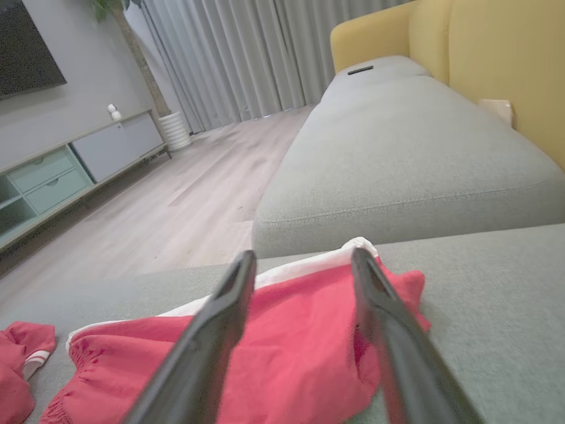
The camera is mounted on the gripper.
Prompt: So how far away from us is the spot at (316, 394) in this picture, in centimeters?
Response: 15.2

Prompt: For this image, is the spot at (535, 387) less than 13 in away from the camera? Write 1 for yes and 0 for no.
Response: 1

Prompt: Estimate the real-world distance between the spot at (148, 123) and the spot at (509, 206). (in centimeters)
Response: 302.3

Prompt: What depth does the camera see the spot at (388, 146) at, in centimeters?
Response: 59.4

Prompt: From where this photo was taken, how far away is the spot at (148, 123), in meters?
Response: 2.851

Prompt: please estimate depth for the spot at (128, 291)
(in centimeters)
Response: 40.8

